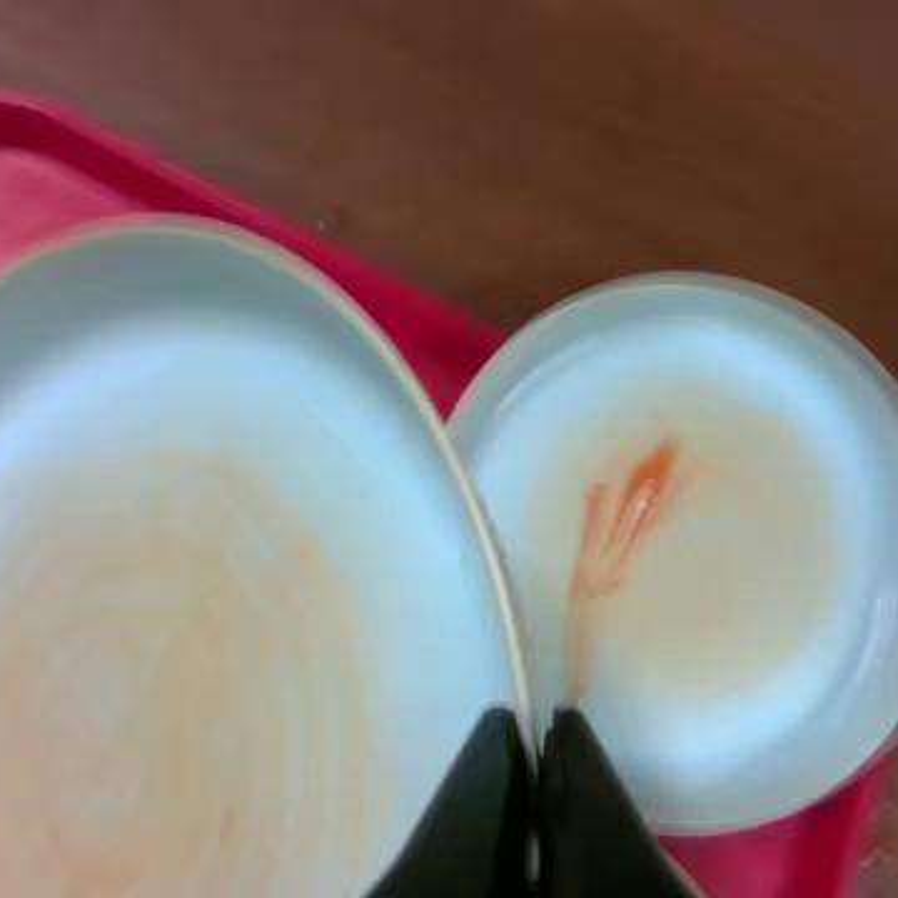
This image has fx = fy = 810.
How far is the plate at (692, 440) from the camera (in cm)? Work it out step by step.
Physical span ≈ 18.6 cm
Edges: (646, 278), (798, 805)
Span in the image = √((798 - 646)² + (805 - 278)²) = 548 px
Distance from the camera = focal length · physical span / span in the image = 810 · 18.6 / 548 = 27.5 cm
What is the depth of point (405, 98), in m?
0.34
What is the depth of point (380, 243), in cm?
31.4
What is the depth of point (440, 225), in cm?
32.3
